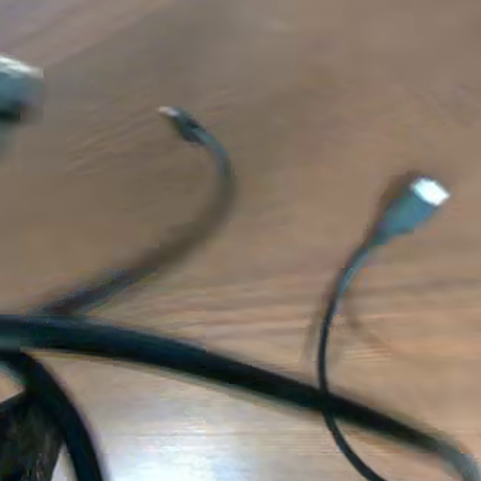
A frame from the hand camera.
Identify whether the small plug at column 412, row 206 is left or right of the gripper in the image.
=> right
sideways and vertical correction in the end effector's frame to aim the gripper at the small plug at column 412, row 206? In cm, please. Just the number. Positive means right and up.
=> [7.2, -2.7]
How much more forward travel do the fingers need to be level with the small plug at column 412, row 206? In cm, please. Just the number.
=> 20.9
